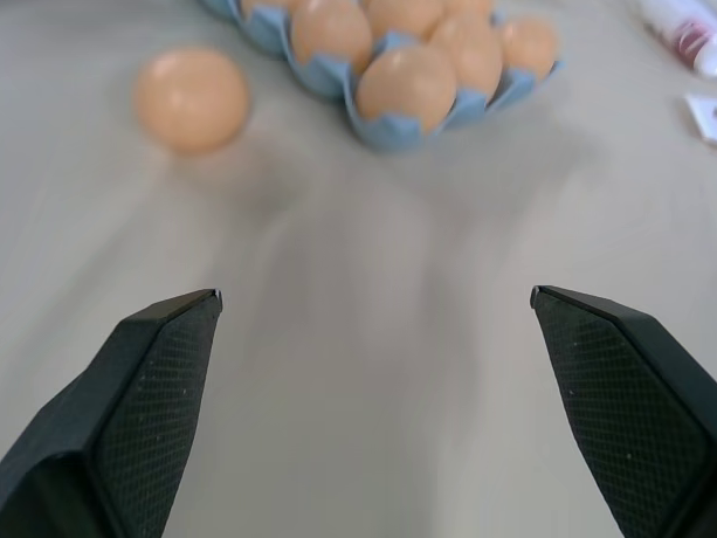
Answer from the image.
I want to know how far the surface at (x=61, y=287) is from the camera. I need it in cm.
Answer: approximately 14.7 cm
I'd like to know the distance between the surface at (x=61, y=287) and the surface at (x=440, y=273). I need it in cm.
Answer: approximately 13.4 cm
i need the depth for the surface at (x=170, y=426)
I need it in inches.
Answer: approximately 2.9 in
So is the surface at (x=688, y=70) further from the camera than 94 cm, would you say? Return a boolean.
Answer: false
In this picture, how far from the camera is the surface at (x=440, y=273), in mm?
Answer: approximately 185 mm
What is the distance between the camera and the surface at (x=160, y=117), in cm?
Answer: approximately 16.5 cm
